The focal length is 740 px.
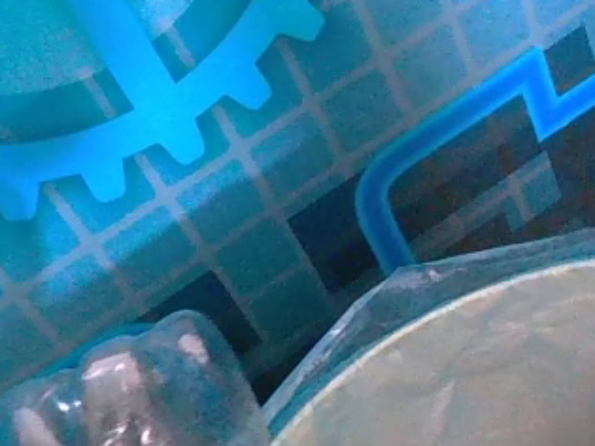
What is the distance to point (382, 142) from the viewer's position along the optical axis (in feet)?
1.12

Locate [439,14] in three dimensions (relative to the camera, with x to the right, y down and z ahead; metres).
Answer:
(0.063, -0.093, 0.323)

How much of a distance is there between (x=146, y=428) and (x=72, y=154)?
12.9cm

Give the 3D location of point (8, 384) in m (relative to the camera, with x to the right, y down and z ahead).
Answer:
(-0.127, 0.071, 0.327)

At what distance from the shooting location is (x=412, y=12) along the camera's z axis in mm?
318

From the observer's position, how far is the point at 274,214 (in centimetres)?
33.9

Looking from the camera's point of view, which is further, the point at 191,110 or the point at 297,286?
the point at 297,286

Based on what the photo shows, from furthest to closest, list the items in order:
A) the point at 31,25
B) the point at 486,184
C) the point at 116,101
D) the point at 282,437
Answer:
1. the point at 486,184
2. the point at 116,101
3. the point at 31,25
4. the point at 282,437

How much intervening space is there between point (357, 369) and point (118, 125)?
133 mm

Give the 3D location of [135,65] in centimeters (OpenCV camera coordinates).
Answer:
(-6.4, -6.2, 28.4)

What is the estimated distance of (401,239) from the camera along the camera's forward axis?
372mm

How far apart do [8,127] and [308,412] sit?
0.15 meters

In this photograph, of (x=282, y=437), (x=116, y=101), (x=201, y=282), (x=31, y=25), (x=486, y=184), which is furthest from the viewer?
(x=486, y=184)

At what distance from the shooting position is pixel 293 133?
12.72 inches

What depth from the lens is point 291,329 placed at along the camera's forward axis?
371mm

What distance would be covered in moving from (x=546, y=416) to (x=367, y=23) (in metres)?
0.17

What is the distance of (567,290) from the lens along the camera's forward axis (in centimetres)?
25.1

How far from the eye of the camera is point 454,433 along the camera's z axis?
273 mm

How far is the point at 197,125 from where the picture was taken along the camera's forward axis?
1.000ft

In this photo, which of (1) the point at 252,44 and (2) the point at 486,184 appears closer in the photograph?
(1) the point at 252,44

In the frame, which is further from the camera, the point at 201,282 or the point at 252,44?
the point at 201,282

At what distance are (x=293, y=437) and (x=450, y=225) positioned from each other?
171 millimetres

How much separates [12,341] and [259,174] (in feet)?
0.42
